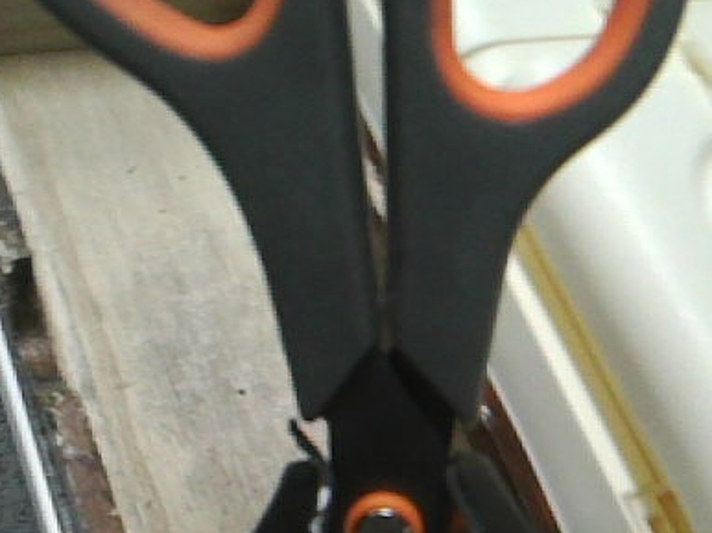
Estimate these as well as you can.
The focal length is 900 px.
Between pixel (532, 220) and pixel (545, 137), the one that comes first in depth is pixel (545, 137).
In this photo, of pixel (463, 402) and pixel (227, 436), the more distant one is pixel (227, 436).
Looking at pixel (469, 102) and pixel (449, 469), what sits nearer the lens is pixel (469, 102).
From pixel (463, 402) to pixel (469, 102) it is 3.0cm.
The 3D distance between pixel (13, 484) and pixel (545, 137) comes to 35.4cm.
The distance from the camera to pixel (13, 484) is 38.3cm.
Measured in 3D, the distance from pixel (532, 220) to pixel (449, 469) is 12.2cm.
